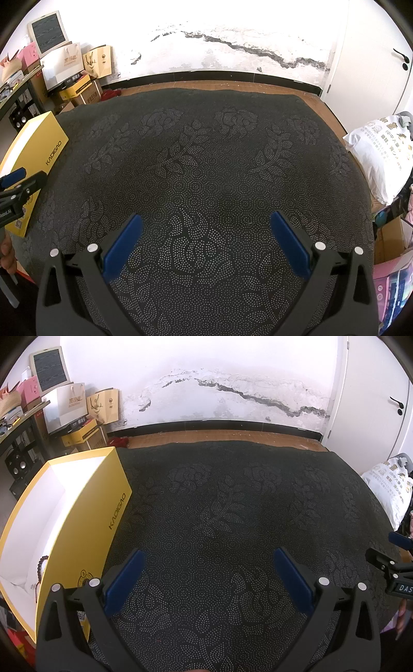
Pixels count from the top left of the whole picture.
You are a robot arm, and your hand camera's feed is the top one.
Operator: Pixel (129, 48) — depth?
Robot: 1056 mm.
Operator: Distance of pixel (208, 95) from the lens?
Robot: 376 mm.
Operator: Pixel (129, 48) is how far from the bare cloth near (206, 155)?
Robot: 1589 mm.
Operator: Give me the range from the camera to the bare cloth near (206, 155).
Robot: 259 mm.
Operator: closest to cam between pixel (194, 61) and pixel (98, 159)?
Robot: Pixel (98, 159).
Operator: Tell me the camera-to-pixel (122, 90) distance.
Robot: 1411 mm.
